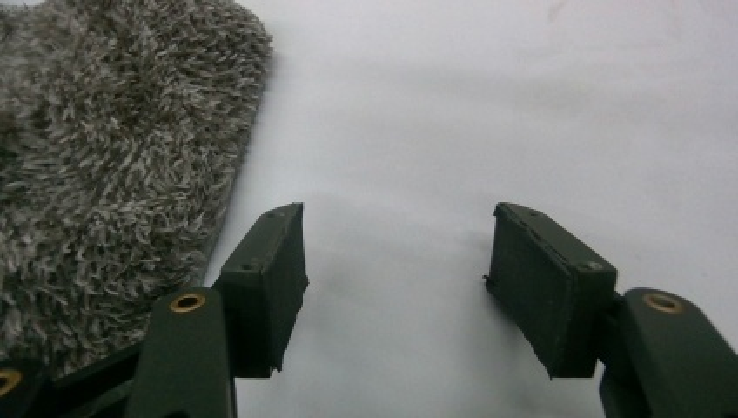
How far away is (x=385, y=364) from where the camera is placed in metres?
0.107

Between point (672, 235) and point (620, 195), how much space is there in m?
0.017

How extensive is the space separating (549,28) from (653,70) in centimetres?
4.0

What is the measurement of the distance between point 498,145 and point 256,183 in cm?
8.7

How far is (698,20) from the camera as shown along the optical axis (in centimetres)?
14.1

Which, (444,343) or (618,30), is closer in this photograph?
(444,343)

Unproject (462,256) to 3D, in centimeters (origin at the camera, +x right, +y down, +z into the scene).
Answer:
(3.0, 1.5, 11.9)

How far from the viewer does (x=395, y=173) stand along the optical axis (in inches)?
5.23

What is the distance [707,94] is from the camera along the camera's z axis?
12.9 cm

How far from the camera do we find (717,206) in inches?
4.48

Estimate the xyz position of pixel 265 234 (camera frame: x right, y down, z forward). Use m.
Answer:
(-0.022, 0.005, 0.081)

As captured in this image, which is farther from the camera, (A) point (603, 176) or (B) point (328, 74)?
(B) point (328, 74)

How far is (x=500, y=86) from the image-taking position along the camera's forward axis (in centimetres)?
14.0

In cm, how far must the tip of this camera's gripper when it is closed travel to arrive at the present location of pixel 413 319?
2.7

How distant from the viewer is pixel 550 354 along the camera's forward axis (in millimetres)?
70

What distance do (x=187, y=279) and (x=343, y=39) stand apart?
0.111 m

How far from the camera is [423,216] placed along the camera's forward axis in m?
0.126

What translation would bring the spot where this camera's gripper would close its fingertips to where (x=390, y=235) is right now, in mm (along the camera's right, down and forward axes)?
(-1, 2, 13)

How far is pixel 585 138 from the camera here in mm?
128

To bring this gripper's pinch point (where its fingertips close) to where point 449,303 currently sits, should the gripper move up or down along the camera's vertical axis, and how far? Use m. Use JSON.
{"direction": "down", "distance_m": 0.022}

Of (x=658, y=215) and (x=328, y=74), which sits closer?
(x=658, y=215)

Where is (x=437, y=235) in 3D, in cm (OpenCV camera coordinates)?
(2.3, 0.9, 12.3)

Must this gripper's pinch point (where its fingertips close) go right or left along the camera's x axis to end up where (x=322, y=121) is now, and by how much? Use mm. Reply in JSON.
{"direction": "left", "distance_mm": 26}

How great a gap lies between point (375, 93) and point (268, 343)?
0.345 feet
